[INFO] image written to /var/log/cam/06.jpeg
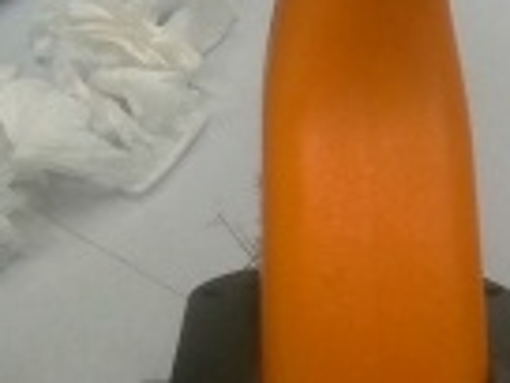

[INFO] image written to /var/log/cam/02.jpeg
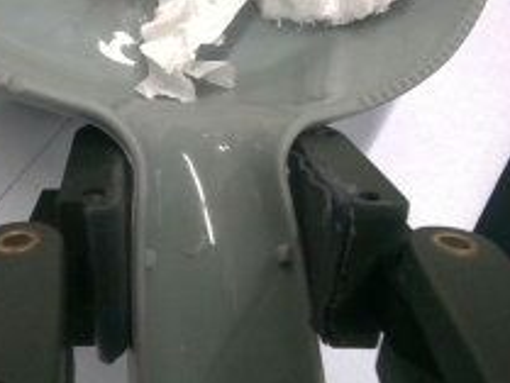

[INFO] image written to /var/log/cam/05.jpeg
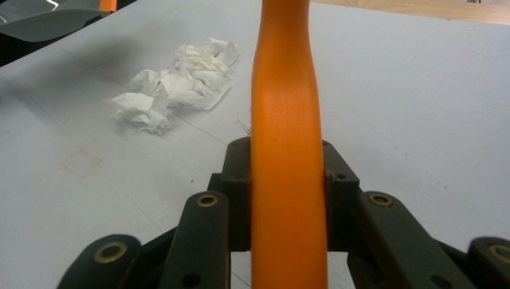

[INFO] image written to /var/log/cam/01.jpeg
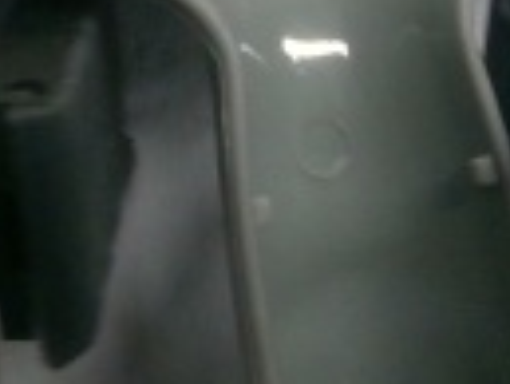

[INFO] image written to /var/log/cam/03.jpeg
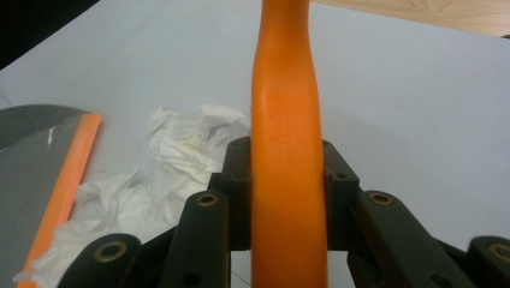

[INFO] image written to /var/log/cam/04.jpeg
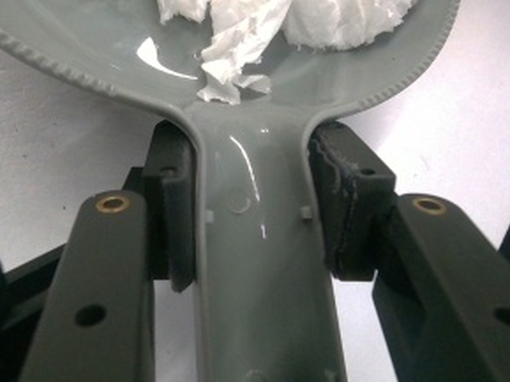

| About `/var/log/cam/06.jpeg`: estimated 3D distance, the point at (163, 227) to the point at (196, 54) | 87 mm |
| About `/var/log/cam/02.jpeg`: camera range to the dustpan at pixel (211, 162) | 96 mm |
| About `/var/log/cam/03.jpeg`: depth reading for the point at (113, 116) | 260 mm |
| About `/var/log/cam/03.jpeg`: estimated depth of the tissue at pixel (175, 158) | 179 mm |
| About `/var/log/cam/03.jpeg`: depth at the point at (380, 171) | 171 mm |
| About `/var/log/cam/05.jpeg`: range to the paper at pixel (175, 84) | 283 mm |
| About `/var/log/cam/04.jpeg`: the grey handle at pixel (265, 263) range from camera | 84 mm |
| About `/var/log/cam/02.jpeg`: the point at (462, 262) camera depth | 79 mm |
